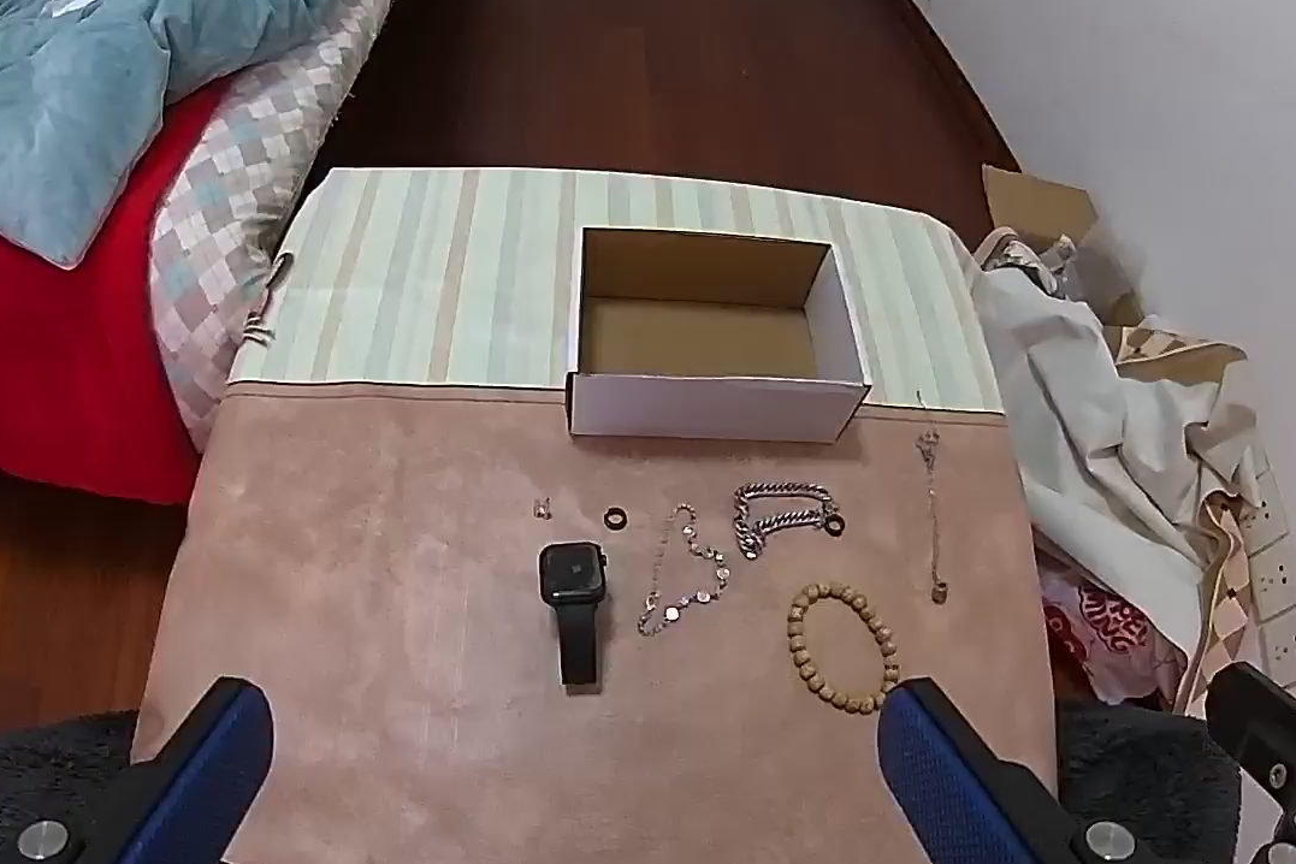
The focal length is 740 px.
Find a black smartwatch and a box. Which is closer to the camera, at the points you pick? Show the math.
Black smartwatch: at (575, 564), depth ≈ 38.9 cm
Box: at (696, 331), depth ≈ 51.8 cm
Comparison: 38.9 < 51.8
Closer to the camera: black smartwatch
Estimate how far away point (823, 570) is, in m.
0.44
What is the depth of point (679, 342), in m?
0.51
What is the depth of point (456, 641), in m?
0.41
